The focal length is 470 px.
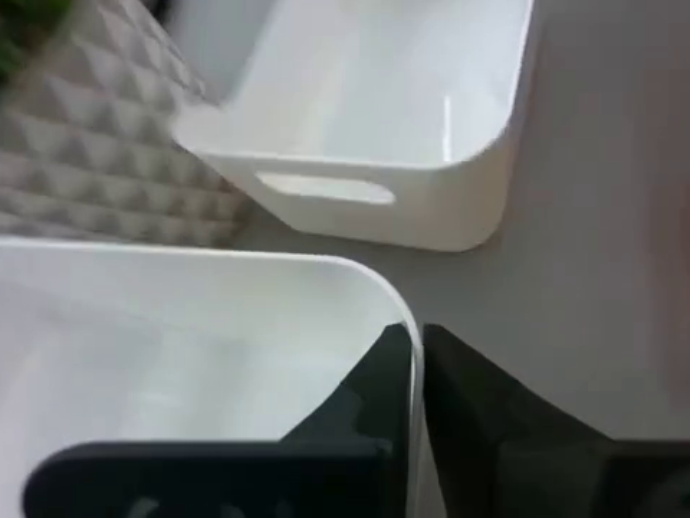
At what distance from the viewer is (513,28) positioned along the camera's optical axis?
10.46 inches

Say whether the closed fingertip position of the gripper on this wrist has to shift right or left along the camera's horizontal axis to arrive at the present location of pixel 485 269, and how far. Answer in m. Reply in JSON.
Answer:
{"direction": "right", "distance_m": 0.050}

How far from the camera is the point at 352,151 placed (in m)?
0.271

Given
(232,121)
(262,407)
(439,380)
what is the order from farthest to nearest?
(232,121) → (262,407) → (439,380)

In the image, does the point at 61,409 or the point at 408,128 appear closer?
the point at 61,409

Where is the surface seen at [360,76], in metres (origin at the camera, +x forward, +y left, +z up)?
(0.294, -0.010, 0.115)

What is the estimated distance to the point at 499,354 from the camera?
0.200 m

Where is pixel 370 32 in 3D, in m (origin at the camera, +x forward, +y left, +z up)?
(0.308, -0.017, 0.150)

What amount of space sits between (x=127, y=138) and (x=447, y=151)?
0.508ft

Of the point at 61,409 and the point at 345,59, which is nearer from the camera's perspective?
the point at 61,409

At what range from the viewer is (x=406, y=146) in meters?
0.260

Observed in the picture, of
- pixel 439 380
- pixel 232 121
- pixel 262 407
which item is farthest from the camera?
pixel 232 121

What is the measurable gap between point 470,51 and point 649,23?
0.310ft

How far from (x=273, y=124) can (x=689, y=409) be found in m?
0.233

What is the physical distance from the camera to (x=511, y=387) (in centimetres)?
7.1

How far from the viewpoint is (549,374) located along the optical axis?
7.49 inches

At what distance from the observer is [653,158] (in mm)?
210

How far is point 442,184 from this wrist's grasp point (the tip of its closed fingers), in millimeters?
74

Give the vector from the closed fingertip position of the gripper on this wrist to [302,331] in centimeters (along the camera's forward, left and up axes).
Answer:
(4.0, 3.0, -0.3)

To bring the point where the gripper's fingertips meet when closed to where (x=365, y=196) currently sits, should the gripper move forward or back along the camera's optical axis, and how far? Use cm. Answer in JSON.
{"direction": "forward", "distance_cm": 8.9}

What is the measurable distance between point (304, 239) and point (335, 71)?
0.118 meters

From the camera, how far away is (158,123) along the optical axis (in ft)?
0.700

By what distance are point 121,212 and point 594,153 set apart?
0.226 m

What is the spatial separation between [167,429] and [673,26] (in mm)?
304

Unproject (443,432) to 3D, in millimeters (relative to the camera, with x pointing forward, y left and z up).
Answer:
(81, -18, -31)

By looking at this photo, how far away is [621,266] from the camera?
196mm

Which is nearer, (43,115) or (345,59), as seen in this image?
(43,115)
